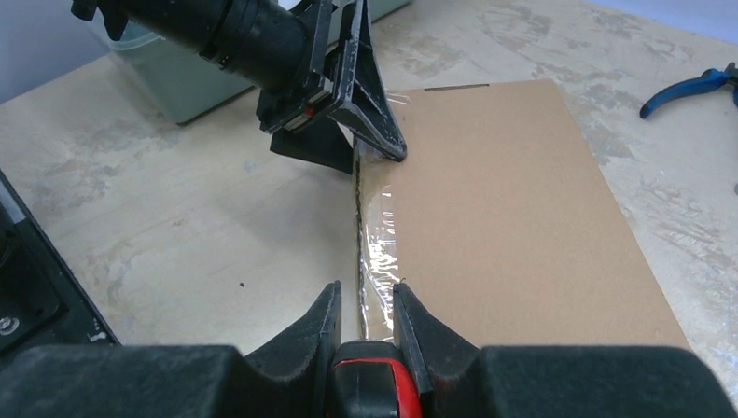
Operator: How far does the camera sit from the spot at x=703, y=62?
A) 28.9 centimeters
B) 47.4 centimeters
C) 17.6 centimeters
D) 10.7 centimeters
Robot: B
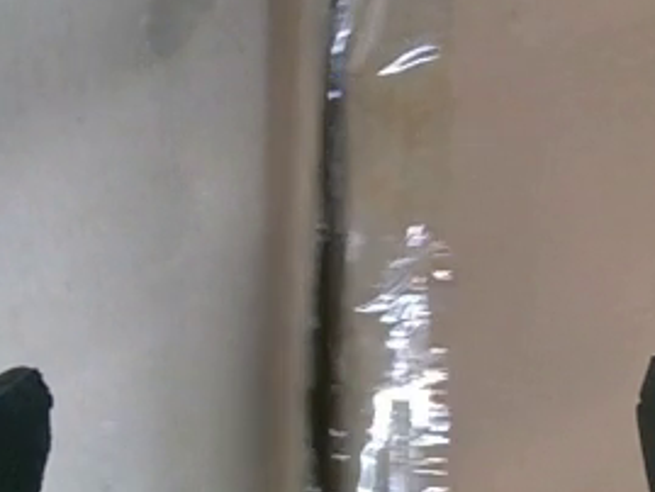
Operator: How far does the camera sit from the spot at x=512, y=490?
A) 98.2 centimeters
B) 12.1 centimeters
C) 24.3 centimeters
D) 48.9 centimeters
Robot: C
